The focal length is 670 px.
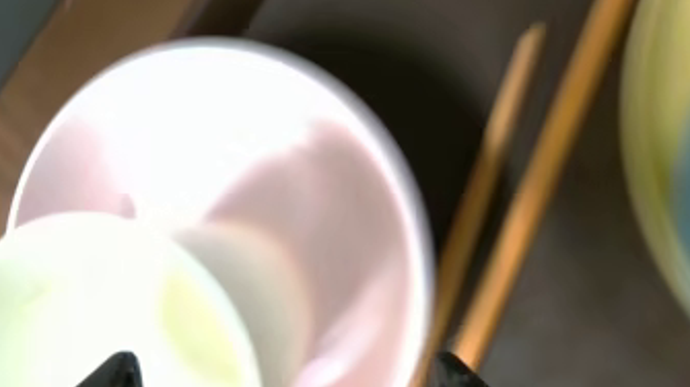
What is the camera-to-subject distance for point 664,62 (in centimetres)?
18.7

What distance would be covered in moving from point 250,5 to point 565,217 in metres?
0.119

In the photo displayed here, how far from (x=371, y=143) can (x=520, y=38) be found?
70 mm

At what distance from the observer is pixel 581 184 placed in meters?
0.202

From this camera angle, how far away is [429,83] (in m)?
0.208

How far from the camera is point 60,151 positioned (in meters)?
0.178

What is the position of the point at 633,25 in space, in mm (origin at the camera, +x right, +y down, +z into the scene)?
(81, -48, 196)

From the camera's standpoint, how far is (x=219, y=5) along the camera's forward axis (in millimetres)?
220

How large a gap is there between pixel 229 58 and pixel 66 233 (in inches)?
2.45

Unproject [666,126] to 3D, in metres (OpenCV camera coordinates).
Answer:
(0.086, -0.018, 0.188)

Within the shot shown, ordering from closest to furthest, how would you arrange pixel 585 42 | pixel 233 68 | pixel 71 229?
1. pixel 71 229
2. pixel 233 68
3. pixel 585 42

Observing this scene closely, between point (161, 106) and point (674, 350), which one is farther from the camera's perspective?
point (674, 350)

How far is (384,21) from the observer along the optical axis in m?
0.210

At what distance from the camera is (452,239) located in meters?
0.207

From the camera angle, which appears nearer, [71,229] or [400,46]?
[71,229]

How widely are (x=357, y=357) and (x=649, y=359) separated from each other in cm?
8.7

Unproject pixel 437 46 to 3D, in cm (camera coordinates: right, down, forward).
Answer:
(2.8, -4.5, 20.7)

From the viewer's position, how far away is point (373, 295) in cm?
16.9

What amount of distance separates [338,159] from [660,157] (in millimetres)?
89

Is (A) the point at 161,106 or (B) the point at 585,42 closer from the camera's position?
(A) the point at 161,106

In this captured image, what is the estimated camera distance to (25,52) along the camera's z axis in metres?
0.235

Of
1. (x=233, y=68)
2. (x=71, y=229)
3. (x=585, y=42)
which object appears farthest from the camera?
(x=585, y=42)

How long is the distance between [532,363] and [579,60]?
90mm
